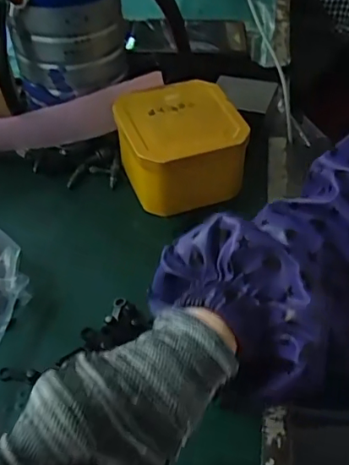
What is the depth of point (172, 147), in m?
0.45
